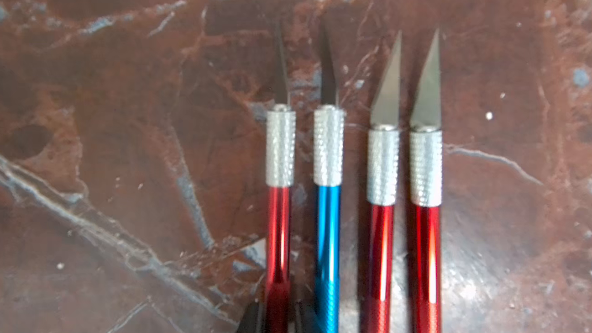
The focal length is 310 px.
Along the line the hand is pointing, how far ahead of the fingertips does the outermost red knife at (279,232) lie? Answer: about 0.7 cm
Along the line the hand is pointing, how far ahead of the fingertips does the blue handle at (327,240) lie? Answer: about 0.6 cm
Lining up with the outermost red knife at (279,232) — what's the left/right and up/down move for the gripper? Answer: right by 0.0 cm, up by 2.6 cm
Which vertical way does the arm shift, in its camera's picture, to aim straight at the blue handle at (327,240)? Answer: up
